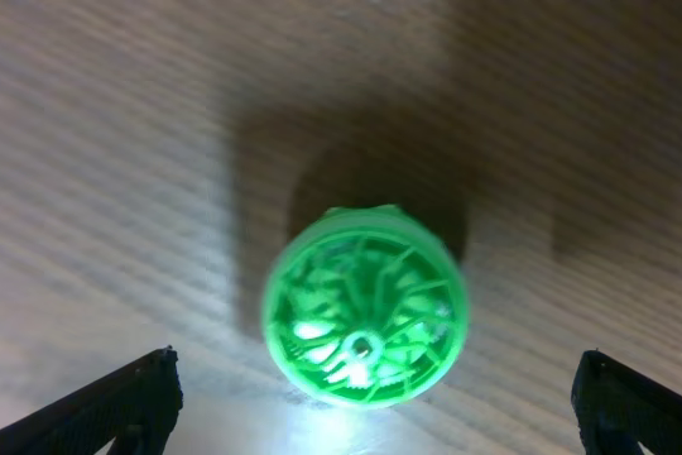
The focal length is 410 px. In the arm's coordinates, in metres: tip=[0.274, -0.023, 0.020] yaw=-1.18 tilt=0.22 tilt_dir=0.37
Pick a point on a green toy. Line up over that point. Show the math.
Green toy: pixel (365, 301)
Going straight down, the gripper lands at: (366, 366)
Error right in the image ≈ 0.000 m
Error up in the image ≈ 0.016 m
Image right, in the arm's axes = (cos(yaw), sin(yaw)) = (cos(-1.18), sin(-1.18)) = (0.381, -0.925)
Image up, in the arm's axes = (-sin(yaw), cos(yaw)) = (0.925, 0.381)
Move = error right · image right + error up · image up = 0.000 · (0.381, -0.925) + 0.016 · (0.925, 0.381) = (0.015, 0.006) m
Target = tip + move = (0.274, -0.023) + (0.015, 0.006) = (0.289, -0.017) m
Distance to move = √(0.015² + 0.006²) = 0.016 m
Lined up to begin with (within 0.02 m)? 0.016 < 0.02, so yes
